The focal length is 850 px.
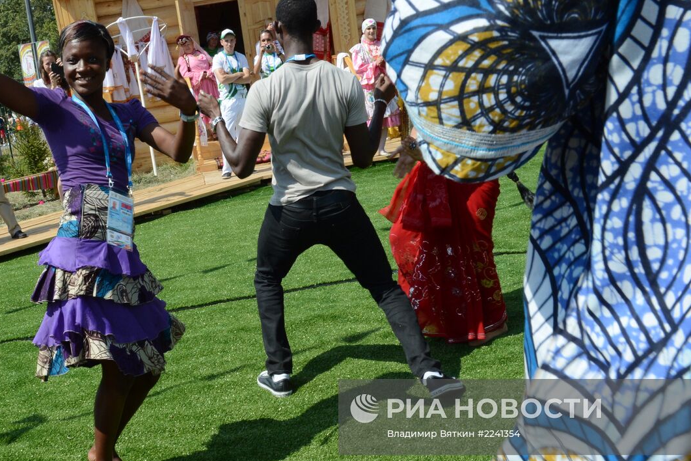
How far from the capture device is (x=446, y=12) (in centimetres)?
105

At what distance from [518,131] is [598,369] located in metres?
0.35

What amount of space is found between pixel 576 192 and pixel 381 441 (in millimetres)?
2718

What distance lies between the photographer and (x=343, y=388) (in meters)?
4.39

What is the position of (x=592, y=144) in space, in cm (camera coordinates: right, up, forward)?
(35, 12, 119)

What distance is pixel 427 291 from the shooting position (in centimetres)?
488

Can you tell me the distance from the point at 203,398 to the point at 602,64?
146 inches

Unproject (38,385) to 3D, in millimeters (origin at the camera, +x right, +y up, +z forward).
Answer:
(-1827, -920, 5040)

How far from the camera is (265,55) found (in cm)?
1184

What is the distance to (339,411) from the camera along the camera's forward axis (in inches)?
162

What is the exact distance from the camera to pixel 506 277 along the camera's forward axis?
6.04 metres

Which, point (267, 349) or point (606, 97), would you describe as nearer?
point (606, 97)

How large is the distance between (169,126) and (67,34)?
492 inches

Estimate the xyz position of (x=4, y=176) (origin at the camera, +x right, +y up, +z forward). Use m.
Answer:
(-6.58, 1.05, 16.28)

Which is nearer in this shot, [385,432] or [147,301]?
[147,301]

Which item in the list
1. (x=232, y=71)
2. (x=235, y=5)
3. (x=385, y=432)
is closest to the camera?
(x=385, y=432)

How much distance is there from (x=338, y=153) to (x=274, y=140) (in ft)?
1.04

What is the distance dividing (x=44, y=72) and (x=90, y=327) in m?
4.26

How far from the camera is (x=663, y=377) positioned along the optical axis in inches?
44.3

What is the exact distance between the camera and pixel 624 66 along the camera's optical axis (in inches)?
43.0

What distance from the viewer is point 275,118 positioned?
400 centimetres

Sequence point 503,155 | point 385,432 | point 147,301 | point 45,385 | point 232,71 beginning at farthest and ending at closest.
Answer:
point 232,71 → point 45,385 → point 385,432 → point 147,301 → point 503,155

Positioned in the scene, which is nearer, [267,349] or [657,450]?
[657,450]
